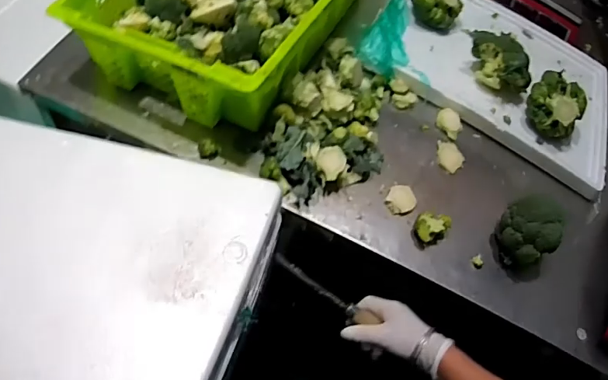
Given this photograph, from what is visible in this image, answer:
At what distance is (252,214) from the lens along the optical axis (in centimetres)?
65.2

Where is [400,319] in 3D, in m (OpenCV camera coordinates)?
(0.125, 0.155, 0.569)

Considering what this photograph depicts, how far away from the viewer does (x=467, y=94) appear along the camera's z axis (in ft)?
2.965

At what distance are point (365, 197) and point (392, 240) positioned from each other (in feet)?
0.274

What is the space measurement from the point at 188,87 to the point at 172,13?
17.8 cm

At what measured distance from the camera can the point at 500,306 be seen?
693 millimetres

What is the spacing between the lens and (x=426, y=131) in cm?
86.9

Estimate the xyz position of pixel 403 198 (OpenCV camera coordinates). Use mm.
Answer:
(163, 14, 764)

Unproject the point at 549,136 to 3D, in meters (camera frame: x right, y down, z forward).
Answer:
(0.503, -0.103, 0.867)

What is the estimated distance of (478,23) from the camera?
1.076 meters

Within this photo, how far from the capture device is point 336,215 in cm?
73.8

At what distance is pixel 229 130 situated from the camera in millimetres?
793

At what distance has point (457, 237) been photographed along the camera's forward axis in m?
0.754

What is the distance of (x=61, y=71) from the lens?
840mm

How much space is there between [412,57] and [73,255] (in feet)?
2.378
